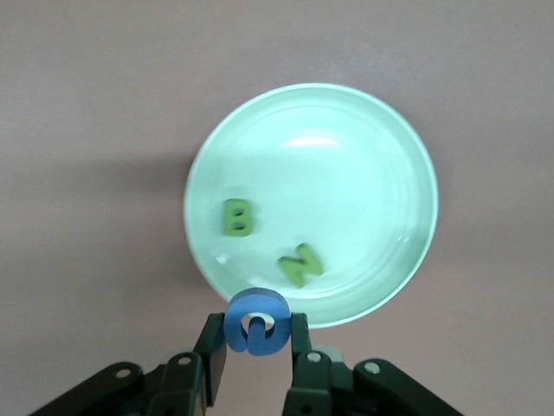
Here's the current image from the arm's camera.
| depth of the blue letter at 256,322 (inches) | 6 |
| Distance (the point at 352,339, the blue letter at 256,322) (inches) | 8 |
| nearer of the point at 428,118 and the point at 352,339 | point at 428,118 |
| the point at 374,62 distance to camera (inches) | 10 |
| the point at 288,101 depth from viewpoint (inches) | 10 |
| estimated 3D distance, the point at 479,198 to the point at 532,171 (inches) | 2 |
| est. distance the point at 428,118 to the point at 288,101 (inches) | 5 |
| sensor-to-point at 256,235 distance (inches) | 11 |
